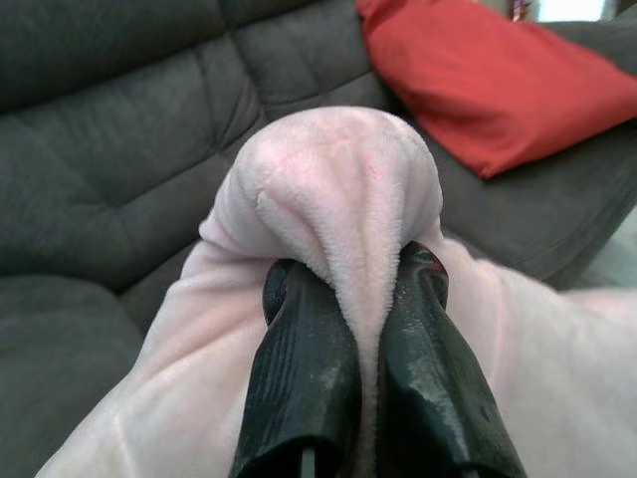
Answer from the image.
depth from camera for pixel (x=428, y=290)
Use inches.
2.7 inches
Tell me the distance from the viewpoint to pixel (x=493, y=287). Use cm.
12.2 centimetres
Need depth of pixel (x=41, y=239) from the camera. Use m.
0.608 metres
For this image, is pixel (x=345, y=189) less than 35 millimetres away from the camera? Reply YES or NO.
NO
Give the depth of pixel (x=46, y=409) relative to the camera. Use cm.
38.4 centimetres
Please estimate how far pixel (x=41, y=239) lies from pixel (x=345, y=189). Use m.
0.685 metres
